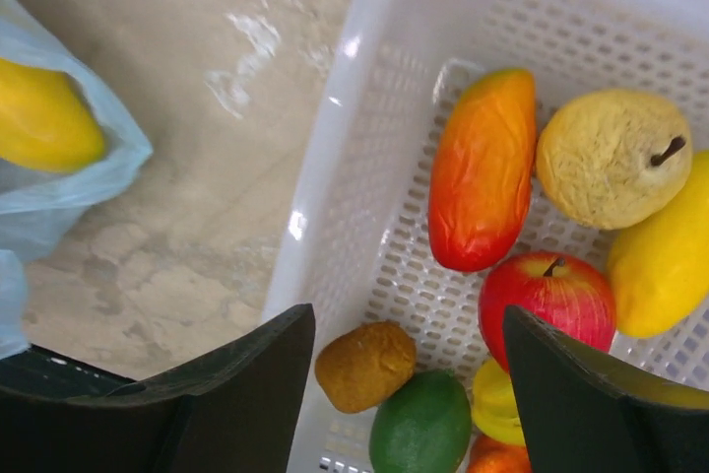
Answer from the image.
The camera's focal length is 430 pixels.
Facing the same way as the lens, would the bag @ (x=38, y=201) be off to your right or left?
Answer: left
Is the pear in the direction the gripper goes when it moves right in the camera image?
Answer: yes
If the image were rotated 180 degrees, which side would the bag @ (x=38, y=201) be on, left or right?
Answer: right
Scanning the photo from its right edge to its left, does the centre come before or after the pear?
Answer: after
